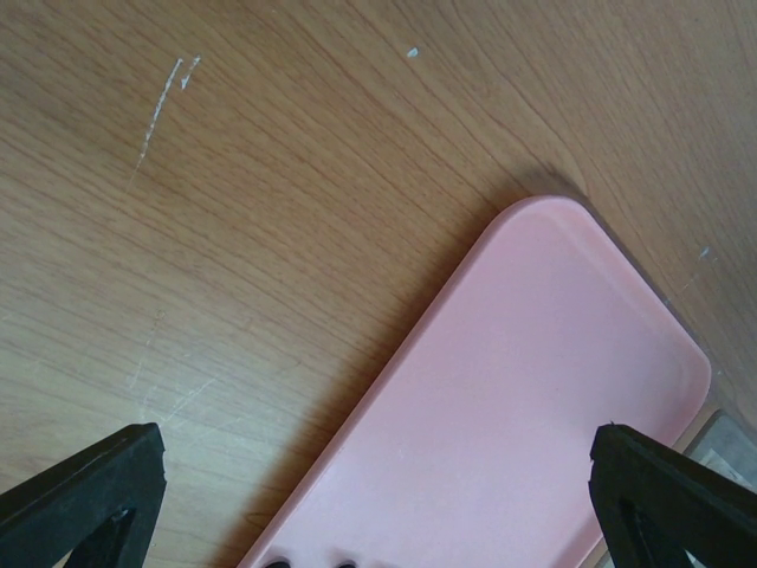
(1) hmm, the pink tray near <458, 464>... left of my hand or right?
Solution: right
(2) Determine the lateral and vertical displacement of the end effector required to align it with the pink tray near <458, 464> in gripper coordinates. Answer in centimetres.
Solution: right 4.2 centimetres and down 11.0 centimetres
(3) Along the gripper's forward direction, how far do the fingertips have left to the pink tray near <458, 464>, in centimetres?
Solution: 10.4 centimetres
